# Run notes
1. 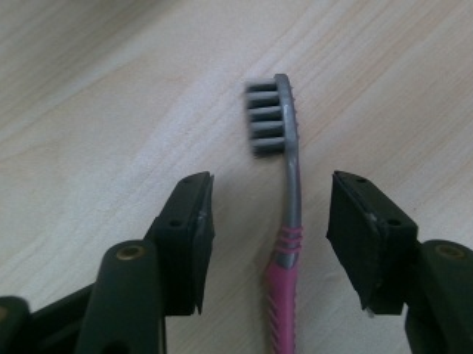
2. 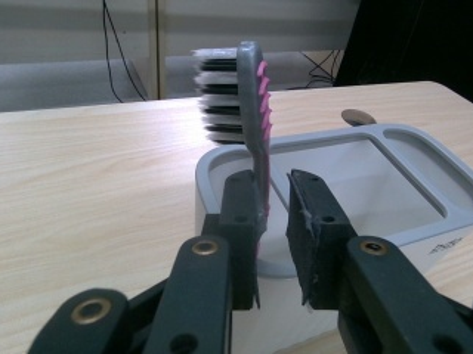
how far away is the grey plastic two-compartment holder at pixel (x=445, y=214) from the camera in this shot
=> 151 millimetres.
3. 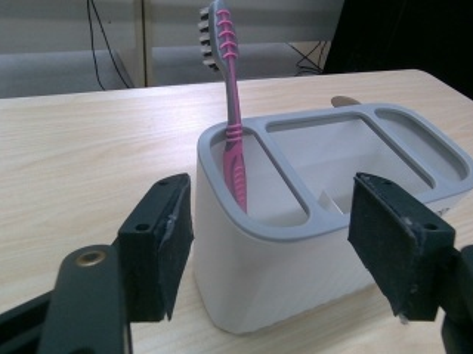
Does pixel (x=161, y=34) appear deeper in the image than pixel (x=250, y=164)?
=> Yes.
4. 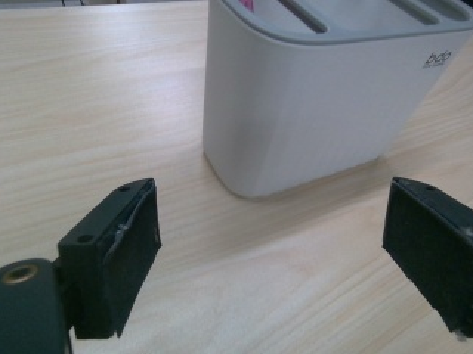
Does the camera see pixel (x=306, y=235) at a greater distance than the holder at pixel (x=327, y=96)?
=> Yes.
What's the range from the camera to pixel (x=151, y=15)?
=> 361 millimetres.
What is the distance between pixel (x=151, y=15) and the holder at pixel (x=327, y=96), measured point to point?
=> 286 millimetres.
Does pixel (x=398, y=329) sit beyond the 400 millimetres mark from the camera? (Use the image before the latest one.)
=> No.
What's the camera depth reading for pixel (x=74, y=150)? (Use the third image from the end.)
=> 308 millimetres.
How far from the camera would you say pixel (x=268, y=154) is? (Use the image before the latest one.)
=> 162 millimetres.
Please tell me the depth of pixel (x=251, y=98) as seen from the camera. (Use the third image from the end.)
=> 84 millimetres.
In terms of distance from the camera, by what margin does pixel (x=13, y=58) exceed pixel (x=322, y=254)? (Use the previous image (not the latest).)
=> 1385 millimetres.
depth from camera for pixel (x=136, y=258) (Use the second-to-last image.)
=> 70 millimetres.
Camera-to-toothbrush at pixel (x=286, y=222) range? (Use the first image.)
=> 124 millimetres.
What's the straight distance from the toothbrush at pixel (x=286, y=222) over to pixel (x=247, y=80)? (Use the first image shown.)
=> 58 millimetres.
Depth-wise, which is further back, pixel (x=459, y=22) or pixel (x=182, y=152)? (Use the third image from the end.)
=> Pixel (x=459, y=22).
